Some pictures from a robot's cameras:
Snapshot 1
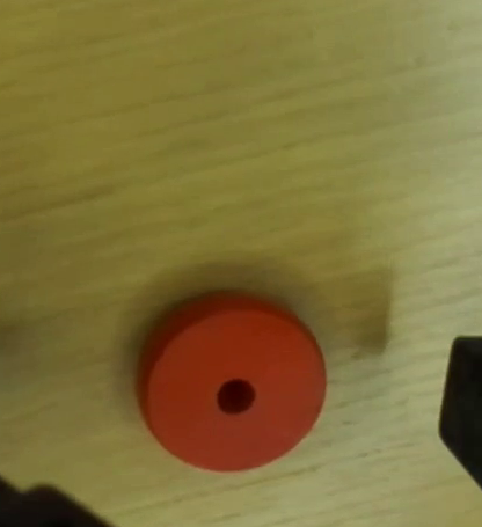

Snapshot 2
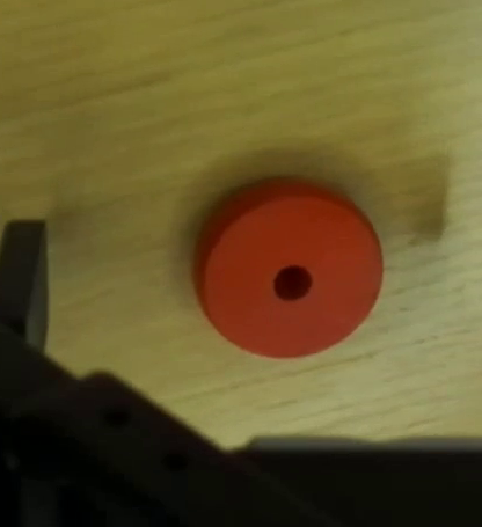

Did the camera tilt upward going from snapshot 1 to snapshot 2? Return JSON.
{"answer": "no"}
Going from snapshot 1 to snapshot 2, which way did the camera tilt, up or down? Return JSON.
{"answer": "down"}
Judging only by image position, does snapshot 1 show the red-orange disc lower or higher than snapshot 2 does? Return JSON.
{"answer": "lower"}
